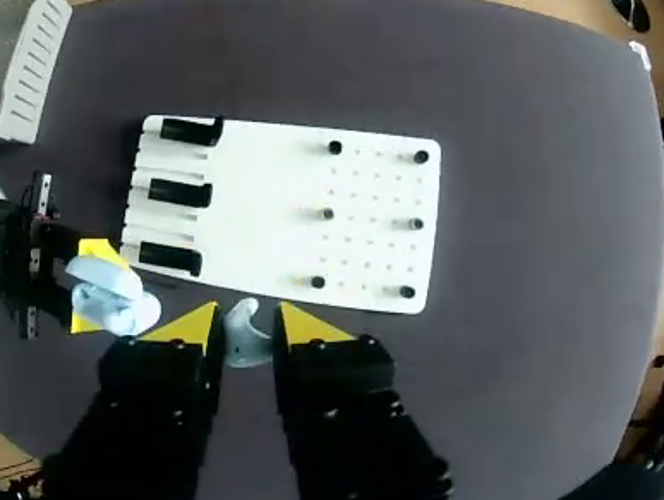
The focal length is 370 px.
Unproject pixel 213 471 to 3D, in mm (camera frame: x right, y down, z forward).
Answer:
(-112, 252, 333)

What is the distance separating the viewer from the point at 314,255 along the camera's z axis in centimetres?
32.3

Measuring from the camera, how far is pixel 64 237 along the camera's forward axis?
0.636 feet

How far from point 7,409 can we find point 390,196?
57.8cm

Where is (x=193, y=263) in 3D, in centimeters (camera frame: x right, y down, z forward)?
(-11.6, 1.4, 29.3)

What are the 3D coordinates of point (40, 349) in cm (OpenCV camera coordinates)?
(-34.0, 14.6, 32.9)

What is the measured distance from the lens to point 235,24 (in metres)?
0.328

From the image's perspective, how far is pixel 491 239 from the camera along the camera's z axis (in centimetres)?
33.2

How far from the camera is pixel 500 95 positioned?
0.330 m

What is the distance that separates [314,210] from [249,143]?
8.8 centimetres

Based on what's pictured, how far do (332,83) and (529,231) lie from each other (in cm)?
25.0

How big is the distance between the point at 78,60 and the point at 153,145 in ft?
0.618

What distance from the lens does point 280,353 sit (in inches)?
3.93

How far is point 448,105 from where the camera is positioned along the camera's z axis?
1.082ft

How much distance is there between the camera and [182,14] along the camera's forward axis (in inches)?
12.90

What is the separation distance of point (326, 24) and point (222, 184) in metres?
0.202

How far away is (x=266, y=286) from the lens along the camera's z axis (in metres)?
0.323

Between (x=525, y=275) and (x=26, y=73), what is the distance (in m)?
0.607
